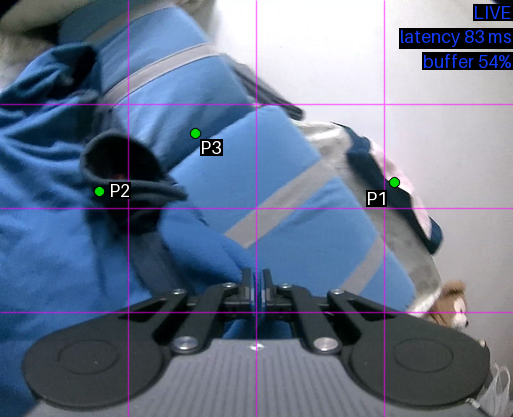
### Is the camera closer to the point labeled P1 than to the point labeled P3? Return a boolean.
false

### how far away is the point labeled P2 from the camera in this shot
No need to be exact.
about 9 inches

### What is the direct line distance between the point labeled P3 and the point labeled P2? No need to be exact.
about 10 inches

